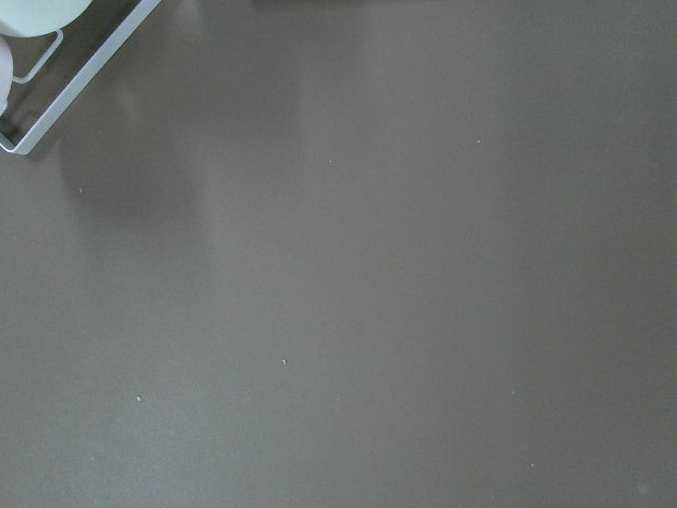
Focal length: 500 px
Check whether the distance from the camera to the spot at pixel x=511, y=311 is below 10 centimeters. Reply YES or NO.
NO
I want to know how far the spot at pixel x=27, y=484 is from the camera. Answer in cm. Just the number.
37.1
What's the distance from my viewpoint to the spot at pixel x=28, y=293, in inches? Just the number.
14.2
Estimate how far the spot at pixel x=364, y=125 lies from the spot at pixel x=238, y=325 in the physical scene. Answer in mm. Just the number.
164
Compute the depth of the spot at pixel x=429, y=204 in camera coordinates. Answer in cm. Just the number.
33.9
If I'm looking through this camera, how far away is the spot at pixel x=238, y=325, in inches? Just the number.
13.9
